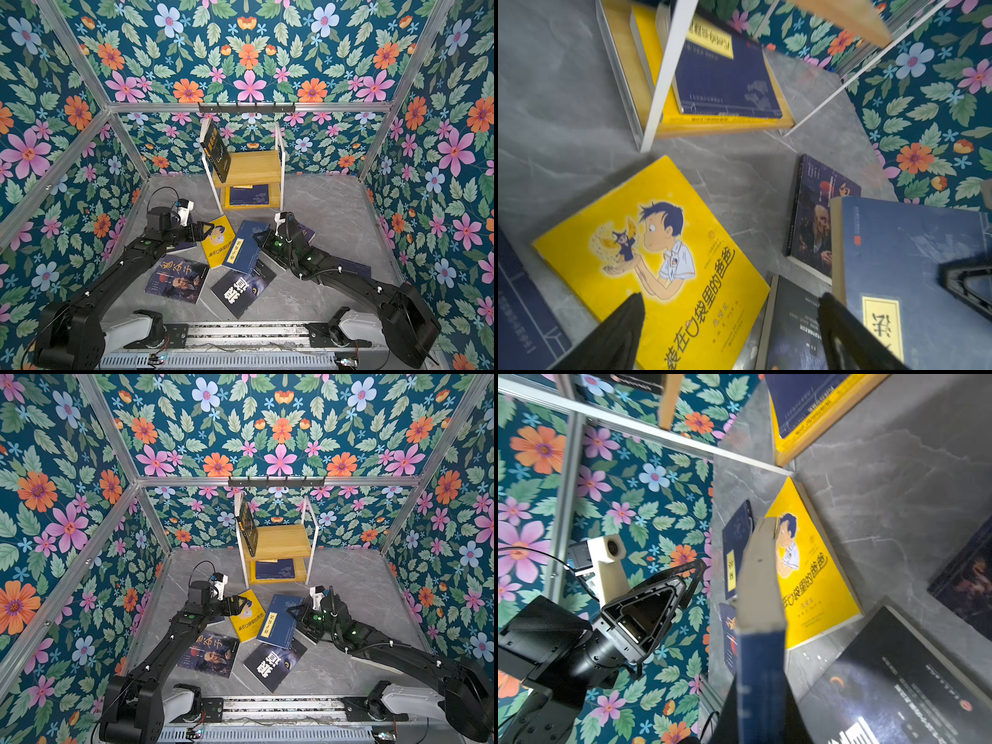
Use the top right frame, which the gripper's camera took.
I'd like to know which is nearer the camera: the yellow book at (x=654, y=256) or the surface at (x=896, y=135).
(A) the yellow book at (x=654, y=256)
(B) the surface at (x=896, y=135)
A

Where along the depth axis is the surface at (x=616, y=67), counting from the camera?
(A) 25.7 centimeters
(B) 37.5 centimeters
A

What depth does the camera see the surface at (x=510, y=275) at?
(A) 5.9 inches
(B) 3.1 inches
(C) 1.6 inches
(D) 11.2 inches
A

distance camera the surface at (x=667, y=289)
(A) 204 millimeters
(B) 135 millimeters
A

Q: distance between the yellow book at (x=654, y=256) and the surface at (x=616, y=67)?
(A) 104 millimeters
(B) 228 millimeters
B

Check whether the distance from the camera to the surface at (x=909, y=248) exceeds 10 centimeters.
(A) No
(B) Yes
B

